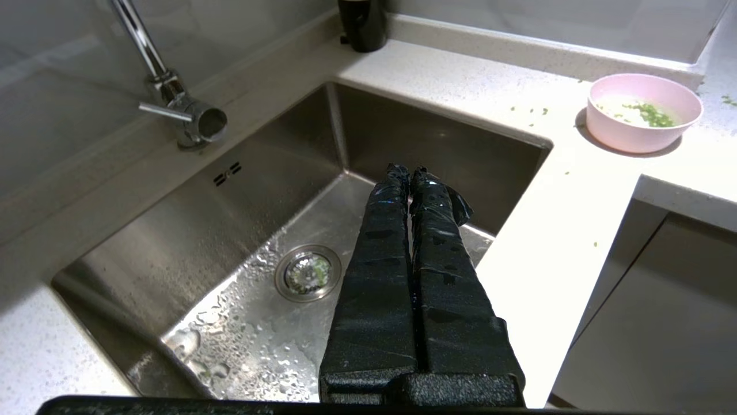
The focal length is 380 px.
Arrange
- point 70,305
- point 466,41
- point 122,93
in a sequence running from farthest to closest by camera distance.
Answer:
point 466,41
point 122,93
point 70,305

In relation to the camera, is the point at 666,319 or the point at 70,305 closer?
the point at 70,305

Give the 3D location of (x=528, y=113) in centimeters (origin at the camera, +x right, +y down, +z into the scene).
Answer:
(22.5, -14.3, 53.3)

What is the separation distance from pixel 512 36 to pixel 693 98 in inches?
10.43

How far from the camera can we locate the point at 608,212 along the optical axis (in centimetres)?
40.7

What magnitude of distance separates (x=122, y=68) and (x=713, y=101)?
80.8cm

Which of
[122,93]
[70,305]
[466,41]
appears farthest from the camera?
[466,41]

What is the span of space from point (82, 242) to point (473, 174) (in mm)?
551

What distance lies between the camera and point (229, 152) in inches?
21.98

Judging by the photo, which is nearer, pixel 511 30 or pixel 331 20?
pixel 511 30

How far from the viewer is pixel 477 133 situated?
55.1 centimetres

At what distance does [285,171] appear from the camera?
0.658 meters

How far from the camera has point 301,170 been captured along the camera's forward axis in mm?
690

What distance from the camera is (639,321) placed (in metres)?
0.589

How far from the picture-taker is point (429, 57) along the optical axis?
2.191ft

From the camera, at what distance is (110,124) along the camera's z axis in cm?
51.9

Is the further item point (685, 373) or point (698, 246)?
point (685, 373)

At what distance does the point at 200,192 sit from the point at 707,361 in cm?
79.3

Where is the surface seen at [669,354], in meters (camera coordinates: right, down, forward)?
(0.477, 0.224, 0.595)

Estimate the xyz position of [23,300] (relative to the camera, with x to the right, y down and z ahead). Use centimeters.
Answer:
(-38.4, 9.5, 40.9)

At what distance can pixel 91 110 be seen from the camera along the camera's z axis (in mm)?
495

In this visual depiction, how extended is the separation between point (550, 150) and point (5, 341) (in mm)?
659

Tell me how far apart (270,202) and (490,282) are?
0.425 metres
